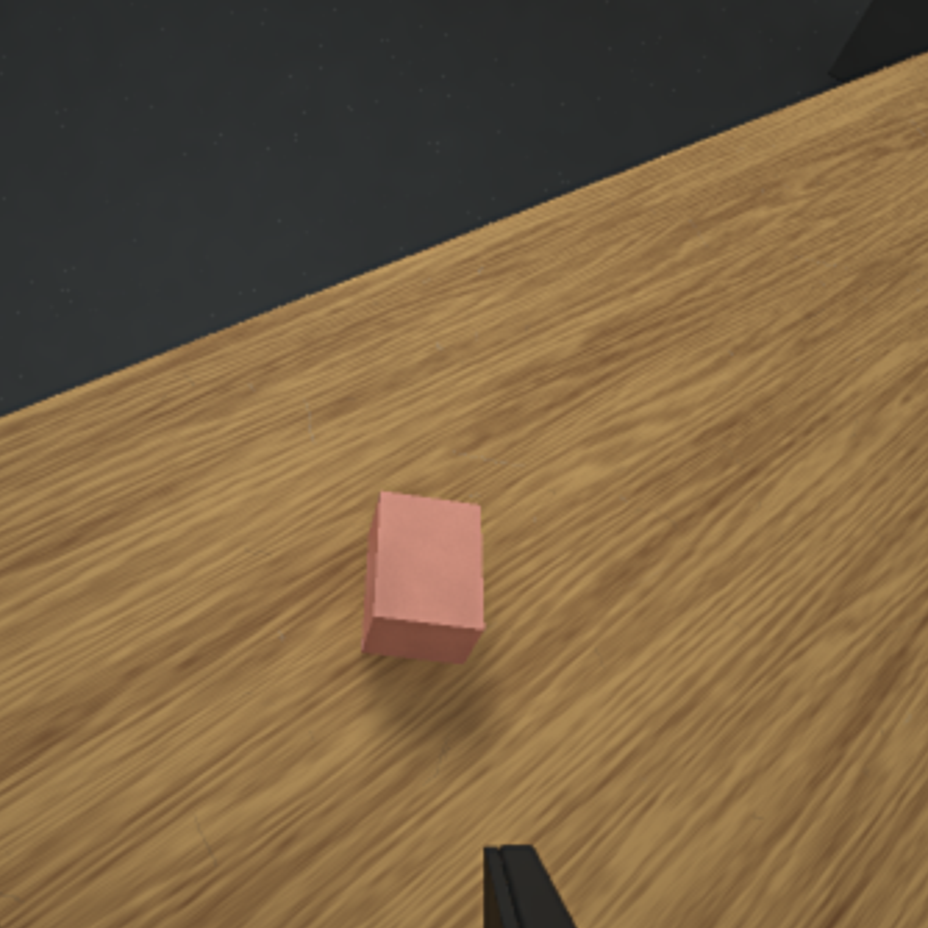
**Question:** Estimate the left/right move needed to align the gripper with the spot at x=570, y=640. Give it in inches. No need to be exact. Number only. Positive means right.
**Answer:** +4

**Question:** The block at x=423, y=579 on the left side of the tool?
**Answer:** nope

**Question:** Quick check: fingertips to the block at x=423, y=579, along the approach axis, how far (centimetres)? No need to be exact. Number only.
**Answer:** 16

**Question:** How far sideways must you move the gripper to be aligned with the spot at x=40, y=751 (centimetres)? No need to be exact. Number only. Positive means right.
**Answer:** -8

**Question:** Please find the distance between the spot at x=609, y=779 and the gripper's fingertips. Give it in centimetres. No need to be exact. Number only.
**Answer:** 19

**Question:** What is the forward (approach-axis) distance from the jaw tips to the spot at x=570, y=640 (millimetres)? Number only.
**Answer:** 188

